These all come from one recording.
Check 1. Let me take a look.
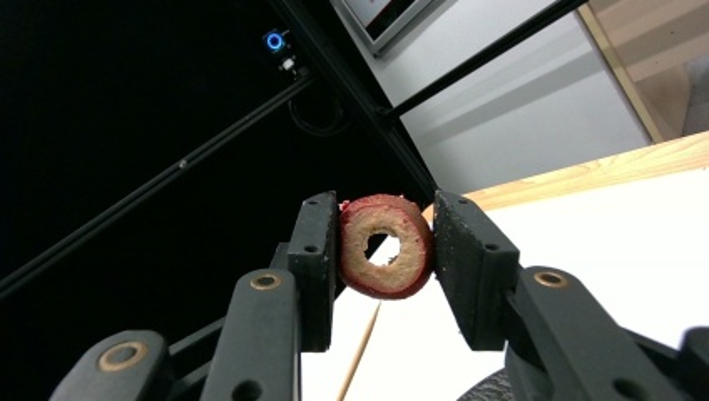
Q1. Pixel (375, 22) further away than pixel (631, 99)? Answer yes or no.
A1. yes

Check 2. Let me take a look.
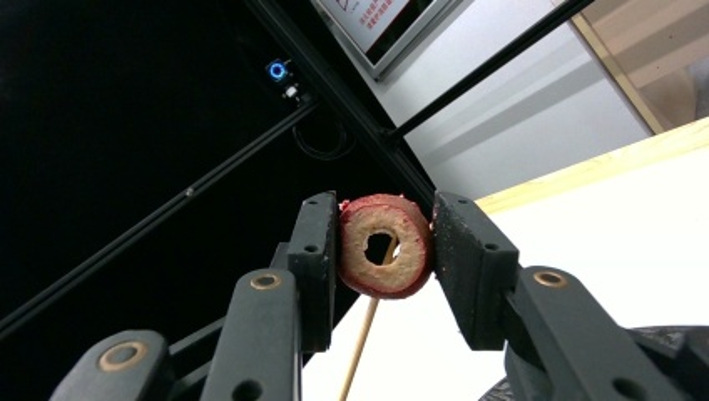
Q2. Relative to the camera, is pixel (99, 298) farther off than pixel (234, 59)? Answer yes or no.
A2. no

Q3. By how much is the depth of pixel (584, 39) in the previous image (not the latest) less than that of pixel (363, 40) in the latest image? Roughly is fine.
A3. 0.4 m

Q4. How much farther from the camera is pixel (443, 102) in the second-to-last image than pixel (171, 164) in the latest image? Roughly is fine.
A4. 0.4 m

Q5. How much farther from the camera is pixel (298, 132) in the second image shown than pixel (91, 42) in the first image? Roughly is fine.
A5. 0.3 m

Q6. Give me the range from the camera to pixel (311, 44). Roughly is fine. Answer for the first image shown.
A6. 1.4 m

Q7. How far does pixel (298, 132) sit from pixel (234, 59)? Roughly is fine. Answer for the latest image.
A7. 0.4 m

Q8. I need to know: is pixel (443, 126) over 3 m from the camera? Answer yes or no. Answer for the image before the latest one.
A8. no

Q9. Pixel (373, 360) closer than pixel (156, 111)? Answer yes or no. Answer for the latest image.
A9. yes

